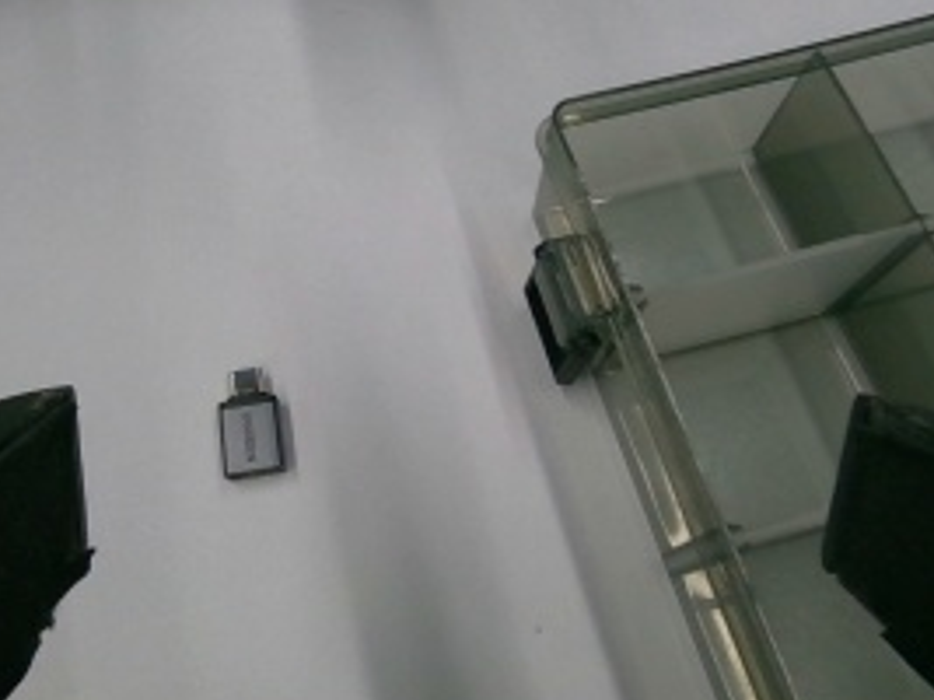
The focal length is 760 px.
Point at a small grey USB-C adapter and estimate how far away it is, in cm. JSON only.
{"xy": [250, 407], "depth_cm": 18.3}
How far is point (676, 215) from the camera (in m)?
0.204
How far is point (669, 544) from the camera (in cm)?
16.9
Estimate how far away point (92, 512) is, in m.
0.182
